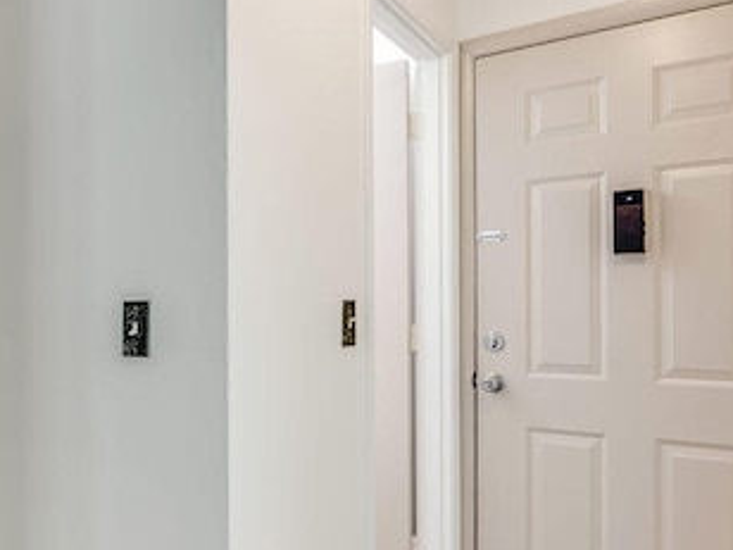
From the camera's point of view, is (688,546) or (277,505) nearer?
(277,505)

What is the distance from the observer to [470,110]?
247 centimetres

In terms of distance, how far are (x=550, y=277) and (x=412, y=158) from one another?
24.6 inches

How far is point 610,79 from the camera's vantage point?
2.31m

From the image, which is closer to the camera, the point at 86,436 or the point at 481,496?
the point at 86,436

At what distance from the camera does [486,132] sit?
245cm

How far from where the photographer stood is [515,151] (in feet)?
7.90

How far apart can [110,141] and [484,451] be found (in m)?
1.63

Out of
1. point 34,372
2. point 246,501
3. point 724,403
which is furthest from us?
point 724,403

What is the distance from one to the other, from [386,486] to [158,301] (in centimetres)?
140

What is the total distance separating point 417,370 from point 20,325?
4.51 feet

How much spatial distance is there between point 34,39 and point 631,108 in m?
1.76

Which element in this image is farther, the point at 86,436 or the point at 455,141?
the point at 455,141

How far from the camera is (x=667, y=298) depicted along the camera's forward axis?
221 centimetres

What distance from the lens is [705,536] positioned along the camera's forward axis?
2137mm

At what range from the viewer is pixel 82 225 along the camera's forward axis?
58.1 inches

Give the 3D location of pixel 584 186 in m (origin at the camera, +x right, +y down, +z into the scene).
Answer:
(0.66, -0.27, 2.31)

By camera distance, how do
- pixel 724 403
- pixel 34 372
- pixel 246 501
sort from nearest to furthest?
pixel 246 501, pixel 34 372, pixel 724 403

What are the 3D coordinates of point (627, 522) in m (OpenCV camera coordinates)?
(0.78, 0.77, 2.21)

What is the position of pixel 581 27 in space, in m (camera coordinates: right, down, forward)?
(0.65, -0.77, 2.34)

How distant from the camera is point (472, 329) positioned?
2.43 meters

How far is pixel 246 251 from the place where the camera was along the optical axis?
4.30ft

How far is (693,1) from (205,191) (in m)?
1.68
